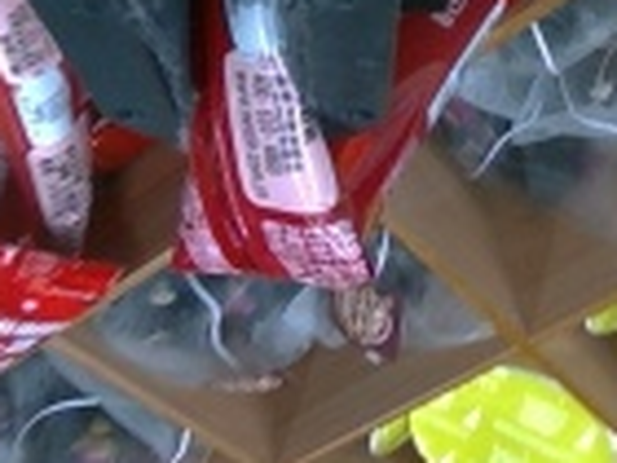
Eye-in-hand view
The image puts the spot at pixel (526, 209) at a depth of twenty-one centimetres.
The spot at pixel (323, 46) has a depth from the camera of eight centimetres.
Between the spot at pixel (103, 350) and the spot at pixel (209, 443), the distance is four centimetres.
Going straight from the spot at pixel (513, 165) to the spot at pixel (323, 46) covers fourteen centimetres.
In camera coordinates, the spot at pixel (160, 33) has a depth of eight centimetres.
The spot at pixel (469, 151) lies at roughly twenty-one centimetres from the camera.
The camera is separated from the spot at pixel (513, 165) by twenty-one centimetres.
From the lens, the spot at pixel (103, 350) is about twenty centimetres away.
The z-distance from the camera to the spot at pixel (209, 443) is twenty-two centimetres.
